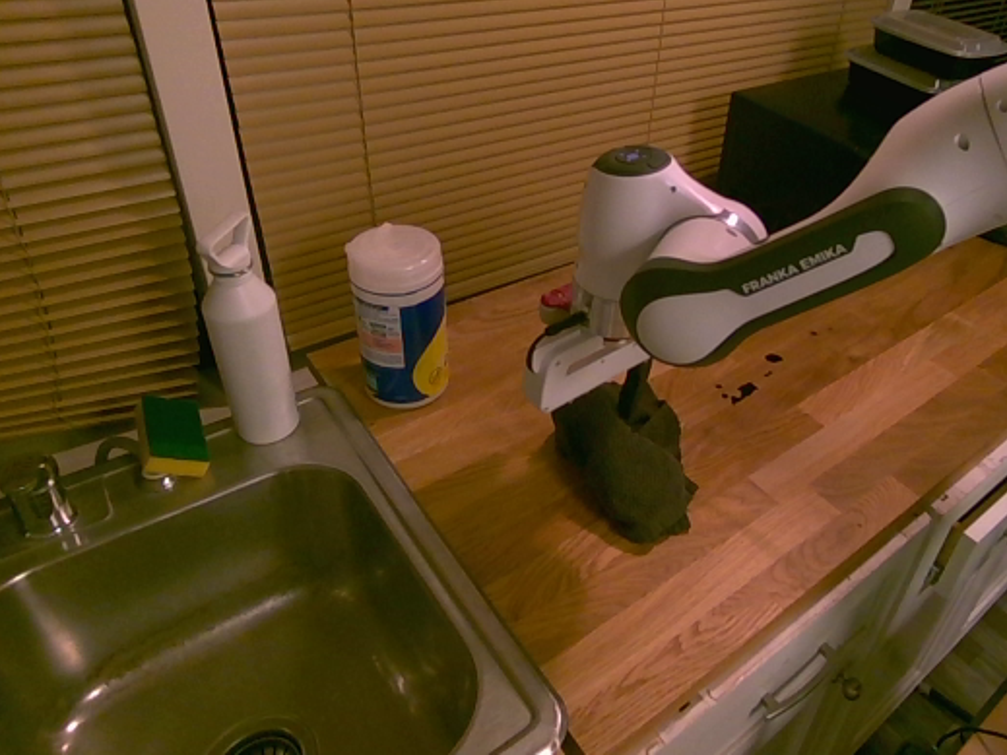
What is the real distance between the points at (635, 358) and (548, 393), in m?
0.12
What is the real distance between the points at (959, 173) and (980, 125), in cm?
3.5
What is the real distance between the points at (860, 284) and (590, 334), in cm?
28.6
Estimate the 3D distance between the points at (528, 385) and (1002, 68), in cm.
49.1
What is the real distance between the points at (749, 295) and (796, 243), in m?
0.05
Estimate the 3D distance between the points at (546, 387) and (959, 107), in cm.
43.3
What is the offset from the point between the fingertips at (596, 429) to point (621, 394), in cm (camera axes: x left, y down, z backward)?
-2.9, -3.9, -1.0
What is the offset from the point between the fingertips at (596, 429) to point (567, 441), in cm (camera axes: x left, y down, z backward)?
3.1, 0.5, 4.3
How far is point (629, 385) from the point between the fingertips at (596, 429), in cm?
6.5
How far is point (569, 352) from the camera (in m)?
0.75
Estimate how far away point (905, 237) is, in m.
0.54
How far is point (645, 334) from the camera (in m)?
0.63
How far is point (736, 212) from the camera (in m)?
0.69
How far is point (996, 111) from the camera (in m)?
0.52
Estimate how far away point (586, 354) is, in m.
0.77
